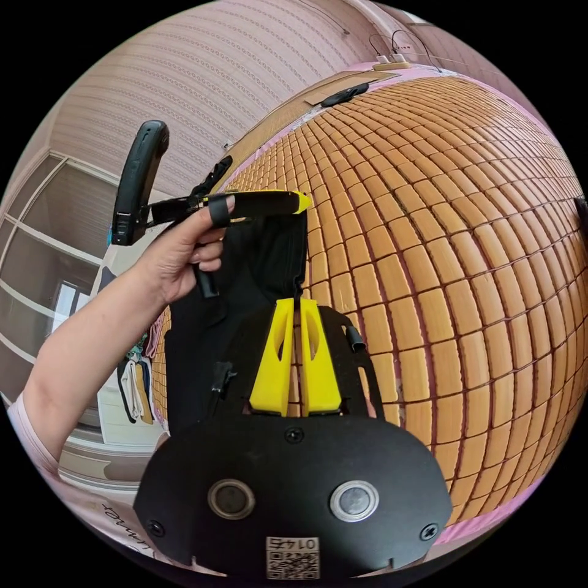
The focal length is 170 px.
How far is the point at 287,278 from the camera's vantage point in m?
0.217

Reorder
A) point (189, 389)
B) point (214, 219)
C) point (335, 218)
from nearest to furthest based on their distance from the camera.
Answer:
point (214, 219), point (335, 218), point (189, 389)

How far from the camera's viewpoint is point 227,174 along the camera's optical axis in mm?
716

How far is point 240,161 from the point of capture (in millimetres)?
652

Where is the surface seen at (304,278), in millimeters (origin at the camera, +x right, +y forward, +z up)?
(13, 205, 26)

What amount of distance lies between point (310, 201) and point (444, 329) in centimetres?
24.0

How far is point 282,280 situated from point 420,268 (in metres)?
0.160

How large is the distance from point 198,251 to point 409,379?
0.788 feet

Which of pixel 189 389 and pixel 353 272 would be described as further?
pixel 189 389

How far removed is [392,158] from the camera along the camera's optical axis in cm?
16.2

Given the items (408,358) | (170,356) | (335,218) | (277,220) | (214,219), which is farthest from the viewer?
(170,356)

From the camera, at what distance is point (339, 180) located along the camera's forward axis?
8.36 inches

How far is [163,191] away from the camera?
139.8 cm

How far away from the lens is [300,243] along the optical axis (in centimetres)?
21.9

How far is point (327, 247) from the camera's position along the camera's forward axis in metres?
0.196

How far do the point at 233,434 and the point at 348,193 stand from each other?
10.17 inches

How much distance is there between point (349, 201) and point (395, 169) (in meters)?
0.080

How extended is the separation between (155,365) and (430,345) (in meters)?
0.919

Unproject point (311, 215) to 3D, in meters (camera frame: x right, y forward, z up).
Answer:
(0.026, 0.230, 0.121)

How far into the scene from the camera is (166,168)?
1.165 meters

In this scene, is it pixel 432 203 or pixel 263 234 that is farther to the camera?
pixel 263 234

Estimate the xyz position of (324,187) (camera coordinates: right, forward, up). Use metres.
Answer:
(0.047, 0.228, 0.171)

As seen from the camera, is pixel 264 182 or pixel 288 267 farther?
pixel 264 182
